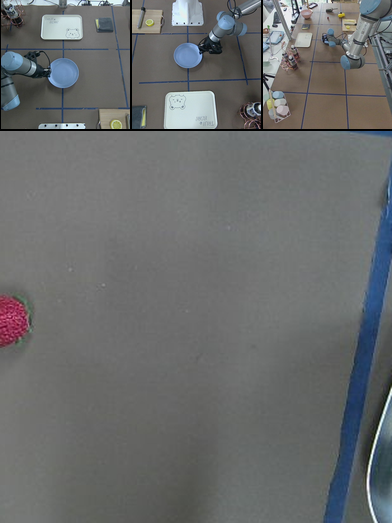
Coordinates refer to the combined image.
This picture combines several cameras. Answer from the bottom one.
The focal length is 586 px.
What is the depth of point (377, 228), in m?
0.335
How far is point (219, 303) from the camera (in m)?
0.348
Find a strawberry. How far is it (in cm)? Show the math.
Pixel: (0, 320)
Edges: (3, 295), (3, 347)
Size in pixels = 347 - 295 = 52 px
Physical size: about 3.1 cm
Depth = focal length * physical size / size in pixels = 586 * 3.1 / 52 = 34.9 cm
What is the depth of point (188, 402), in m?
0.349
